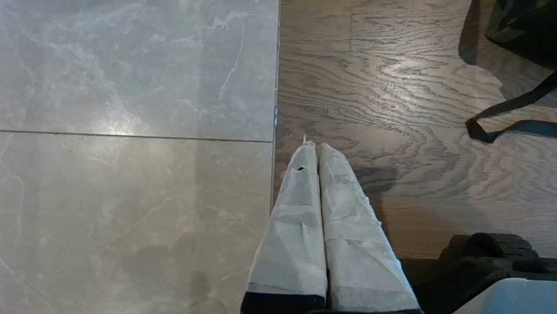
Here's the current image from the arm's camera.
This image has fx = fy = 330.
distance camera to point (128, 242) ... 60.8 centimetres.
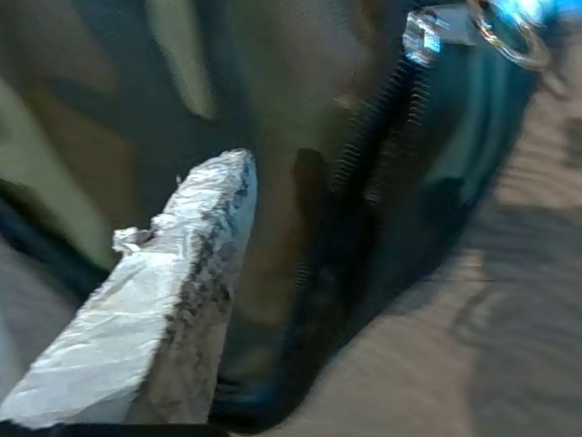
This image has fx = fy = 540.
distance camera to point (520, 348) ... 31.0 centimetres.
